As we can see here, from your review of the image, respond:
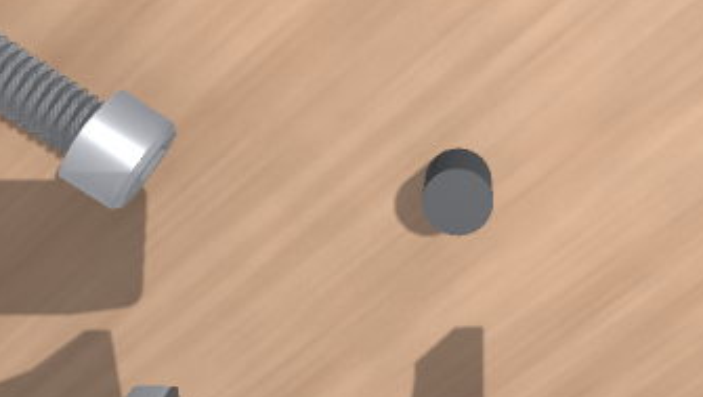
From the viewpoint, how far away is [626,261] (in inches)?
8.51

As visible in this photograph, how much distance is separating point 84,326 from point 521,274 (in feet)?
0.390

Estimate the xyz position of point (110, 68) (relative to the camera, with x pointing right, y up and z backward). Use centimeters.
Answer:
(-5.8, 3.1, -21.6)

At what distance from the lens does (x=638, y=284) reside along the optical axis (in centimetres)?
21.8

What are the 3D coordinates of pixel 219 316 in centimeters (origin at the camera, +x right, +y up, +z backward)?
(-3.5, -3.2, -23.7)

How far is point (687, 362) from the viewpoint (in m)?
0.224

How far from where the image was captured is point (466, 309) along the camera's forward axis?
0.227 meters

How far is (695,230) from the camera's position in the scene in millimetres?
211

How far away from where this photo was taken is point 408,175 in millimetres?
216

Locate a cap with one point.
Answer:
(458, 192)

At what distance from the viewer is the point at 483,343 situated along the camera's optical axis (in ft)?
0.753

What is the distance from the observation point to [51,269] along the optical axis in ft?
0.780

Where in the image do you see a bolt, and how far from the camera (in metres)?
(59, 112), 0.202 metres
